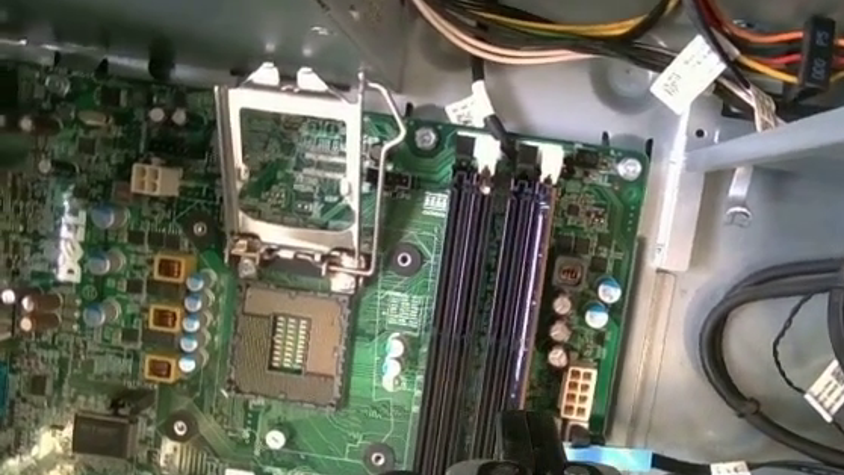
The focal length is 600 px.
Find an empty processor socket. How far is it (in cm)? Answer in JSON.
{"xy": [289, 344], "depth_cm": 21.7}
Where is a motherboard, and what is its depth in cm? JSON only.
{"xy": [378, 321], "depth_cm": 21.6}
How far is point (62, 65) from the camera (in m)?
0.21
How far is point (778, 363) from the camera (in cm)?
21.8
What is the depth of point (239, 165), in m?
0.20
